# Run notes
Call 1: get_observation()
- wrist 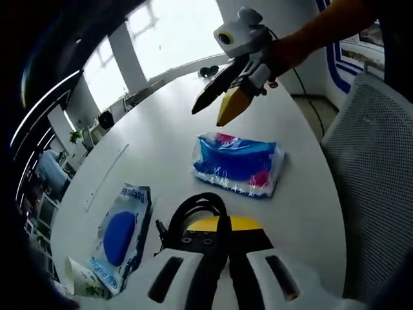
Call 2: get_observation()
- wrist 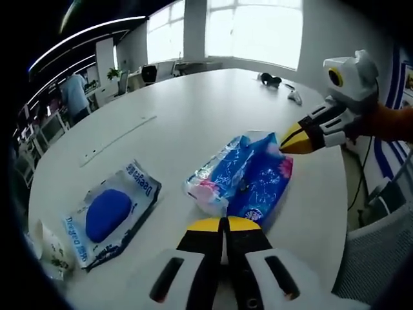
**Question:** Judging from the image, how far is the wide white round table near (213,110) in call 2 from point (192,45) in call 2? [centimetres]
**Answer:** 277.6 centimeters

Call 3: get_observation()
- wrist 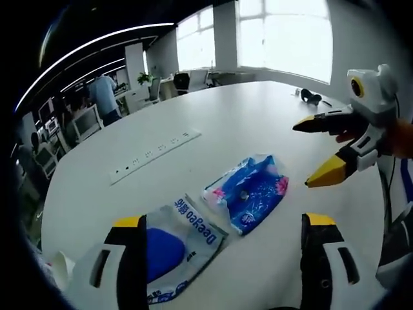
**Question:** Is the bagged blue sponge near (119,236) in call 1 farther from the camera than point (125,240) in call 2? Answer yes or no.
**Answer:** yes

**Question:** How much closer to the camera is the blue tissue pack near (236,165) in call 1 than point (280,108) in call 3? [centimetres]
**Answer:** 37.0 centimeters

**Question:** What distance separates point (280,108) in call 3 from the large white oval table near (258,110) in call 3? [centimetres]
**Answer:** 12.8 centimeters

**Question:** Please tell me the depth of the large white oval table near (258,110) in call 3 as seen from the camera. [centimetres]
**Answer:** 55.0 centimeters

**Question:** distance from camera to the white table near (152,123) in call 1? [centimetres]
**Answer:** 48.4 centimeters

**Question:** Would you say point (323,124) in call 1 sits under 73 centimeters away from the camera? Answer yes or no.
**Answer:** no

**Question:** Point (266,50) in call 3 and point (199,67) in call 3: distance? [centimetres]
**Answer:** 188.0 centimeters

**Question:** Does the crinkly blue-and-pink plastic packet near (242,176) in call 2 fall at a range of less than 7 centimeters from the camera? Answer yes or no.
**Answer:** no

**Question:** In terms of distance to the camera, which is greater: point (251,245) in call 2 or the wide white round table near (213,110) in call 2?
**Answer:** the wide white round table near (213,110) in call 2

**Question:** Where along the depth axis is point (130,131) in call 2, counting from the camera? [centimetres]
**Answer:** 33.7 centimeters

